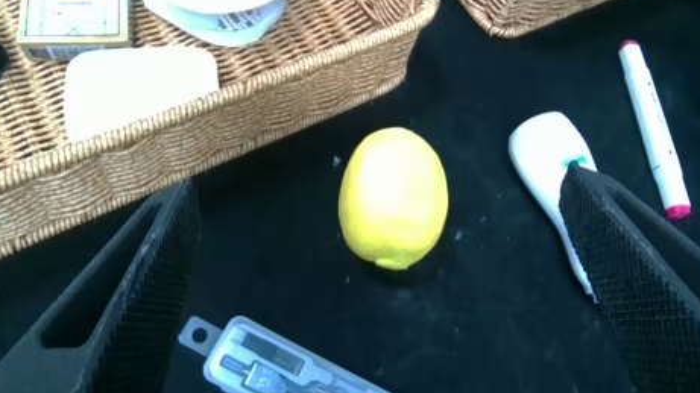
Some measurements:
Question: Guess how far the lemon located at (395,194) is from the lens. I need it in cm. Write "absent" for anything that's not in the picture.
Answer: About 25 cm.

